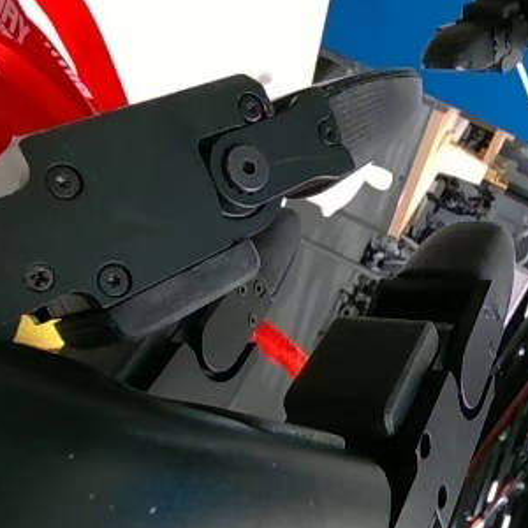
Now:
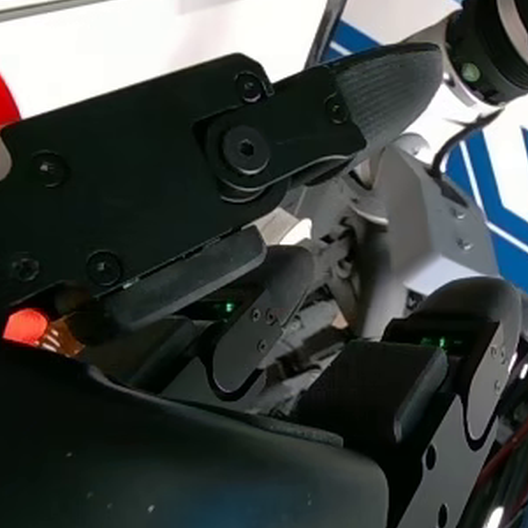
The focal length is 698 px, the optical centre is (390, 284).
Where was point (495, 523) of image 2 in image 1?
out of view
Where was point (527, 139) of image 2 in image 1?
out of view
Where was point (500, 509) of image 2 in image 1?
out of view
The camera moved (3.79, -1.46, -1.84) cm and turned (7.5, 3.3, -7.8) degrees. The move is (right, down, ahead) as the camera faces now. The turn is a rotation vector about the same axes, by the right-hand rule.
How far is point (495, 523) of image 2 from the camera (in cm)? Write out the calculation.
Same point in image 1: out of view, so can't triangulate
Depth by eye ≈ 431.9 cm
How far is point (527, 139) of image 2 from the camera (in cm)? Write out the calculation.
Same point in image 1: out of view, so can't triangulate
Depth by eye ≈ 118.1 cm
